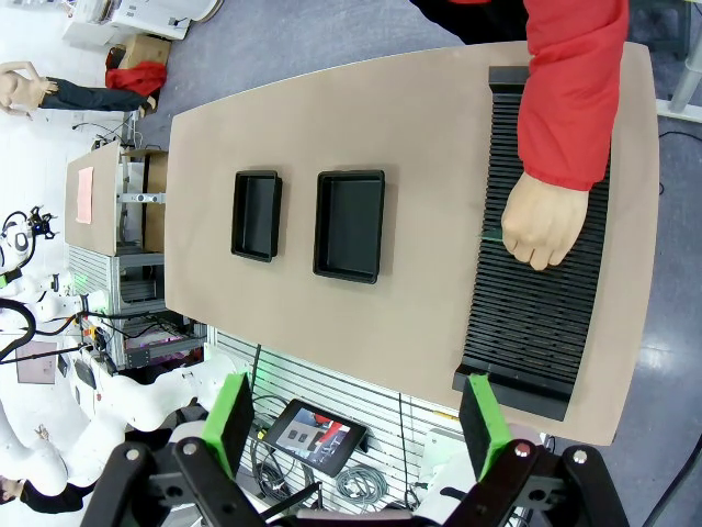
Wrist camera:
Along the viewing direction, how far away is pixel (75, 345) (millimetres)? 2206 millimetres
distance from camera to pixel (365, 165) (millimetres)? 679 millimetres
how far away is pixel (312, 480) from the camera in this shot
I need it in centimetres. 101.9 centimetres
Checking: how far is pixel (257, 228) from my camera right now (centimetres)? 85.7 centimetres
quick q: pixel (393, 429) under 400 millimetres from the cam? no
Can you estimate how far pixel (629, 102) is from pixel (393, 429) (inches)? 31.2 inches
